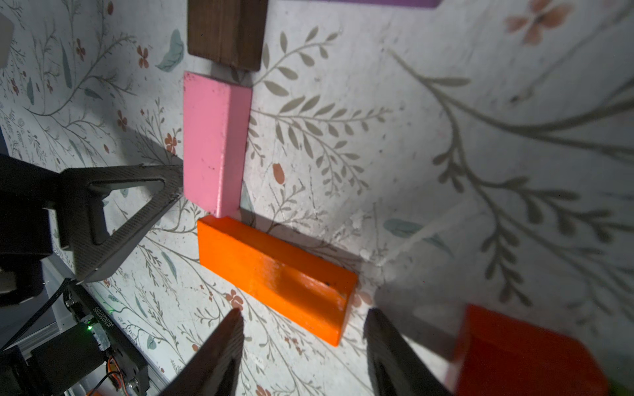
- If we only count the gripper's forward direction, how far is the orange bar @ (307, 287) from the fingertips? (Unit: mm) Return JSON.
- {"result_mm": 7}
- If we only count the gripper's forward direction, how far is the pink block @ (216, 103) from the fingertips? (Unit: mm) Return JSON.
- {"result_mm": 38}
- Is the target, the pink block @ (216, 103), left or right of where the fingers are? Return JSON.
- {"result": "left"}
